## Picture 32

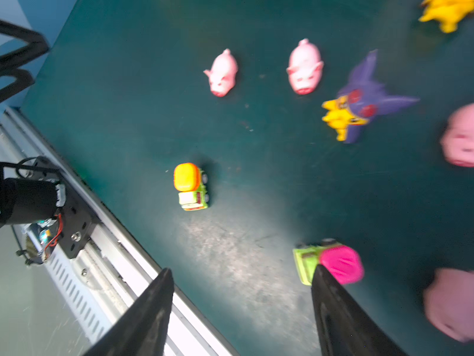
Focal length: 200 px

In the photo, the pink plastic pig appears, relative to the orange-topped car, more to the right.
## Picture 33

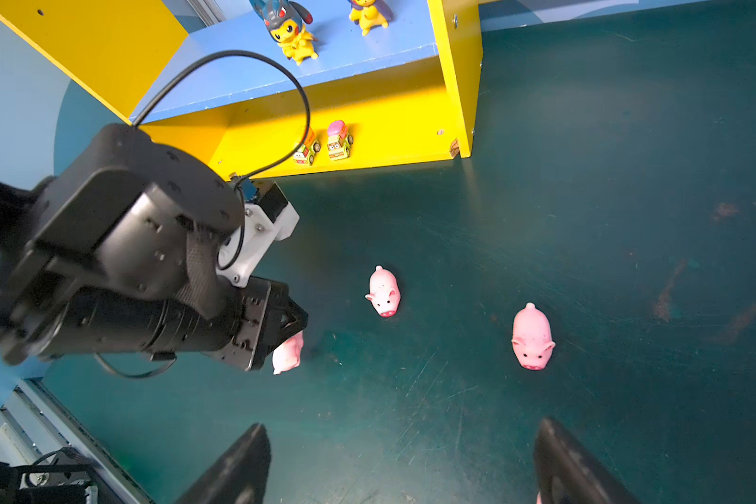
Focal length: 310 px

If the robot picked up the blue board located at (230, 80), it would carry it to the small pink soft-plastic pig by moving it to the right in the frame.
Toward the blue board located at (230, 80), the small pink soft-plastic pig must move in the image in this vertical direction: up.
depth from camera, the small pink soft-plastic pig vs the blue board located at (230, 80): closer
